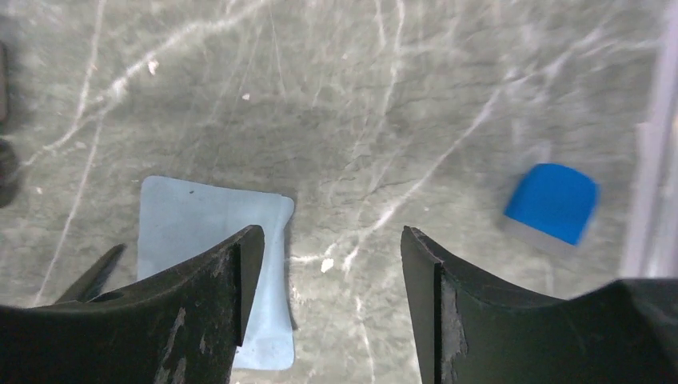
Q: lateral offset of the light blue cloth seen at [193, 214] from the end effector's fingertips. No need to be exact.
0.11 metres to the left
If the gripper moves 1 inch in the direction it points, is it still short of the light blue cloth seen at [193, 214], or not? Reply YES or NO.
YES
